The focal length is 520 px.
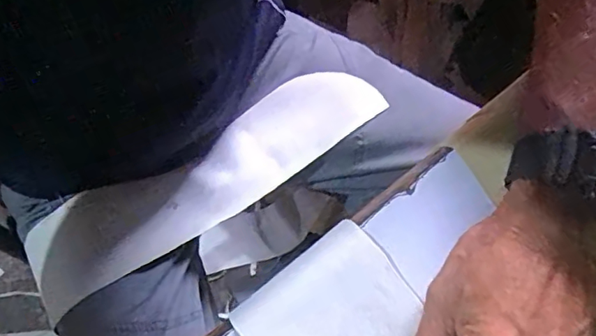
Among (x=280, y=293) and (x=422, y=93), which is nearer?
(x=280, y=293)

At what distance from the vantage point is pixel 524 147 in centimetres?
29.7

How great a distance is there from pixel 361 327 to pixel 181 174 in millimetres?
301

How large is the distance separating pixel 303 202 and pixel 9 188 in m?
0.659

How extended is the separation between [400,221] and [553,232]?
0.087 meters

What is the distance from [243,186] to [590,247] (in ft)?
1.146

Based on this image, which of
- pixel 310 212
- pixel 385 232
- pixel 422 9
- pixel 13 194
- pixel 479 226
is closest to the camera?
pixel 479 226

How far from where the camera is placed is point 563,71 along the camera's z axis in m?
0.279

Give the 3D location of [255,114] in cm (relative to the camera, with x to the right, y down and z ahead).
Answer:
(-4.8, -5.9, 57.9)

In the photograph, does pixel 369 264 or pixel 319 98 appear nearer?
pixel 369 264

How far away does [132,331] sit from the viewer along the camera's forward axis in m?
0.477

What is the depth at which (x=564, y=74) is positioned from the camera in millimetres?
279

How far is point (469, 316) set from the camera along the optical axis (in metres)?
0.263

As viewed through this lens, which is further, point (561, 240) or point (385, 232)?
point (385, 232)

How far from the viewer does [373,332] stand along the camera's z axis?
30.0 centimetres

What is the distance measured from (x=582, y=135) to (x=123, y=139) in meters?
0.427

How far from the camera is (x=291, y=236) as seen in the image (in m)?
1.095

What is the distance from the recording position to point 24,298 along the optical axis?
1.083 m

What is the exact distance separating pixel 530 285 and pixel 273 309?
0.464 ft

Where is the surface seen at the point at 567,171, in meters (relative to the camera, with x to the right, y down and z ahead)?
(0.133, 0.002, 0.261)

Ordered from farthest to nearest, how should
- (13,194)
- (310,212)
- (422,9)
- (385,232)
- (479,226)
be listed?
(422,9)
(310,212)
(13,194)
(385,232)
(479,226)

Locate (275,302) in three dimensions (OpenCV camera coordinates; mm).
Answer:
(-14, 81, 311)

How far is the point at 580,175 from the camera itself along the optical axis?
257 mm
